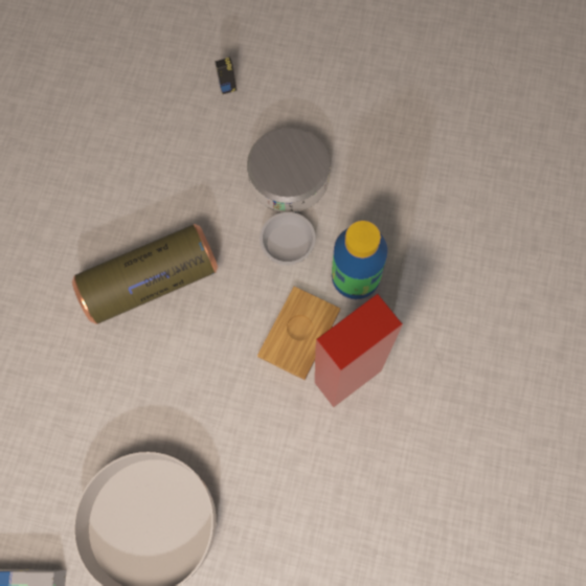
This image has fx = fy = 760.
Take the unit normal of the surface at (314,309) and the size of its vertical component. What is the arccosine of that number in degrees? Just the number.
0
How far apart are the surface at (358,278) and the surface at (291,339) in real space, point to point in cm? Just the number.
9.5
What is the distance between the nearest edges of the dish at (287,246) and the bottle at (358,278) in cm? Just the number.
2.4
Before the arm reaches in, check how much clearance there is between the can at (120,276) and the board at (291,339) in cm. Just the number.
7.4
